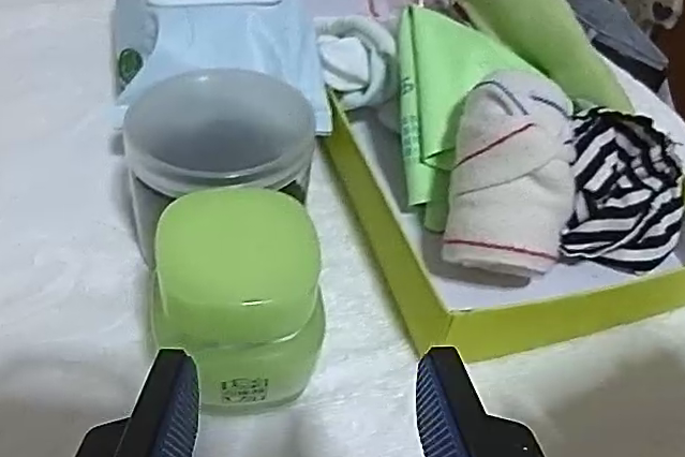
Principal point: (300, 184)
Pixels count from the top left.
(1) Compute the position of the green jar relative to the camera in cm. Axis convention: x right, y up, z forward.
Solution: (-1.9, -1.6, 18.4)
